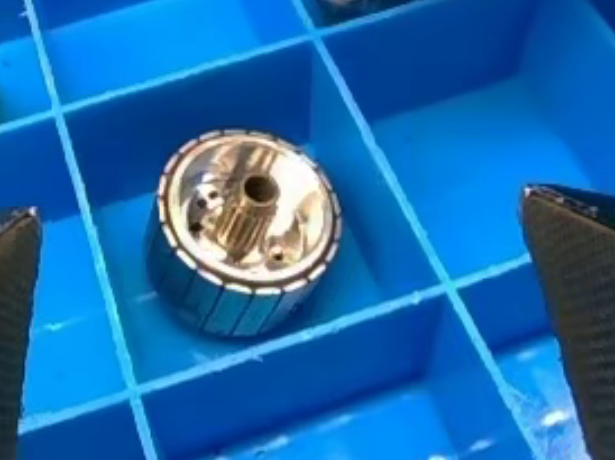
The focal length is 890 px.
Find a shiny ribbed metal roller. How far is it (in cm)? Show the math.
Location: (243, 238)
Edges: (168, 299), (309, 158)
Apparent size = sqrt((309 - 168)**2 + (299 - 158)**2) = 199 px
Physical size ~ 4.0 cm
Depth = focal length * physical size / apparent size = 890 * 4.0 / 199 = 17.9 cm
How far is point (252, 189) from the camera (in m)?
0.176
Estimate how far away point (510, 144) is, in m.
0.201
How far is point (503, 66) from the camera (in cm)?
20.6
